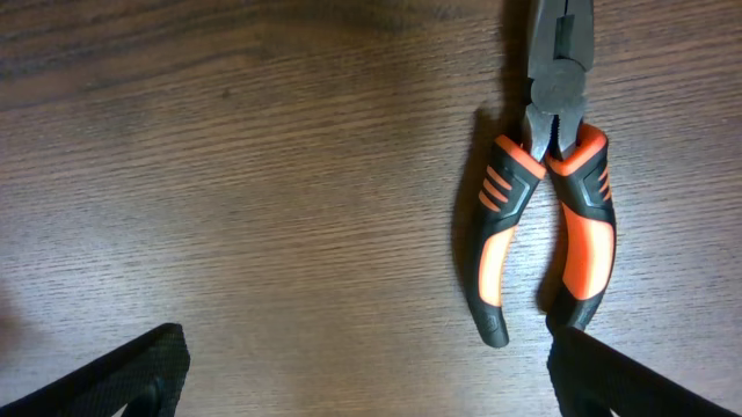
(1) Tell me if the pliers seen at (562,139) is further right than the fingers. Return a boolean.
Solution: true
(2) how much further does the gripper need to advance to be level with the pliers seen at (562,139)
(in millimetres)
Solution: 45 millimetres along the approach axis.
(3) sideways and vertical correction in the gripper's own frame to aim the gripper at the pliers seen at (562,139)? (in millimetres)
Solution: Shift 61 millimetres to the right and 42 millimetres up.
